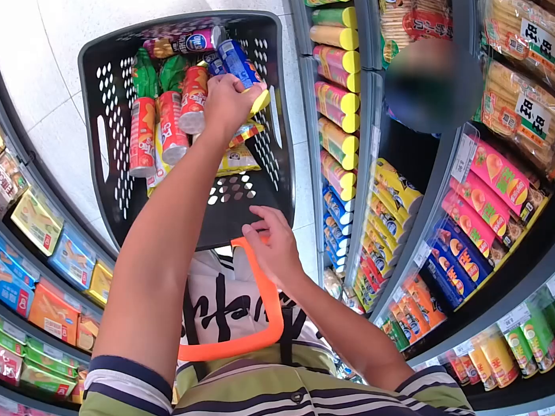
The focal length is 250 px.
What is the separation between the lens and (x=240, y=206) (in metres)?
0.57

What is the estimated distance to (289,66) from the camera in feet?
2.93

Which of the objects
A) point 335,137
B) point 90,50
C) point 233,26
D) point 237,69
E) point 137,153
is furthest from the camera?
point 335,137

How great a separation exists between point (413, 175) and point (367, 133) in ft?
2.59

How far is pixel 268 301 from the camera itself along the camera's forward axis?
436 millimetres

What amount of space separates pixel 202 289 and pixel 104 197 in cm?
31.3

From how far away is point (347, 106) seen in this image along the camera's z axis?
703mm

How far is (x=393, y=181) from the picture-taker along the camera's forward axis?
0.68 m

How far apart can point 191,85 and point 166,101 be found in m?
0.09

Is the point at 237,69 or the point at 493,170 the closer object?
the point at 493,170

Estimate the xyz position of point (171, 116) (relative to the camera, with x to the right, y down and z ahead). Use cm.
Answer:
(-25.7, -22.6, 53.0)

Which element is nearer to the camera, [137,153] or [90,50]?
[90,50]

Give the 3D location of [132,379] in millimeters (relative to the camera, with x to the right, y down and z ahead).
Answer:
(-113, 134, 130)

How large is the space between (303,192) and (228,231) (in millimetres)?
910

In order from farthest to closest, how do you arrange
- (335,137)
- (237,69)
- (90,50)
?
(335,137) > (237,69) > (90,50)

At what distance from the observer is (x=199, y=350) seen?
38.6 centimetres

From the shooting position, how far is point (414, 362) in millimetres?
653

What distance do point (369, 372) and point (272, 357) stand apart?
19.6 centimetres

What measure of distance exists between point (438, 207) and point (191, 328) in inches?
25.03

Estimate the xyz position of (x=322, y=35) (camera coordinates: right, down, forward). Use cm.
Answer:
(14.9, -55.8, 64.0)

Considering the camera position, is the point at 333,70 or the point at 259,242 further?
the point at 333,70

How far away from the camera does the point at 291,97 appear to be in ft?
3.23

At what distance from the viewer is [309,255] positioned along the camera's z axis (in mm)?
1819
